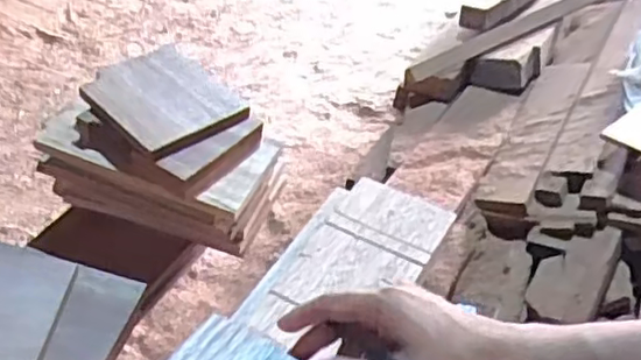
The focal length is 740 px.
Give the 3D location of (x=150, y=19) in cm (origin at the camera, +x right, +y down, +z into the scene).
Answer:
(-54.8, -52.1, 237.6)

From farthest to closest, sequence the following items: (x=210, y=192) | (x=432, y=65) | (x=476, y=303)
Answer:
(x=432, y=65) → (x=476, y=303) → (x=210, y=192)

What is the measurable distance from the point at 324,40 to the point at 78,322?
189.7 cm

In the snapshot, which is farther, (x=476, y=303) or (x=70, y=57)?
(x=70, y=57)

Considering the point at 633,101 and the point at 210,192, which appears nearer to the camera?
the point at 210,192

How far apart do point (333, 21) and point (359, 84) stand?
12.71 inches

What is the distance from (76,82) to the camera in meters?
2.098

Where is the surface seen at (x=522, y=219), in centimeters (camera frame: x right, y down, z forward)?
(38.6, 7.8, 148.4)

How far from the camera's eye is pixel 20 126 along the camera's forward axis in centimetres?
191.4

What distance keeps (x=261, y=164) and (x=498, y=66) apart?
3.689ft

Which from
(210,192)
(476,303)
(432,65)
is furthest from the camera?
(432,65)

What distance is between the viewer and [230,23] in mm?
2427

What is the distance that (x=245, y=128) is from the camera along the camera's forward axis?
0.652m

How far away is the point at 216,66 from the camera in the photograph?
2307 mm

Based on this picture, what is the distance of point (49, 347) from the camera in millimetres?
553

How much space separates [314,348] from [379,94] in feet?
5.549

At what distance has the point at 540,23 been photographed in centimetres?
168.1

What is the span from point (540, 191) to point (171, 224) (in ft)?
3.194

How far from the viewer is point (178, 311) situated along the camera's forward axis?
155.2 cm

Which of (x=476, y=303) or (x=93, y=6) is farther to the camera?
(x=93, y=6)

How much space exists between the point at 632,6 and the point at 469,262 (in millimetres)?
694

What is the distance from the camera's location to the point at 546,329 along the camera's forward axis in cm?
50.8

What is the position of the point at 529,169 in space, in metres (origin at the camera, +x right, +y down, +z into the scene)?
(0.406, -0.019, 1.513)
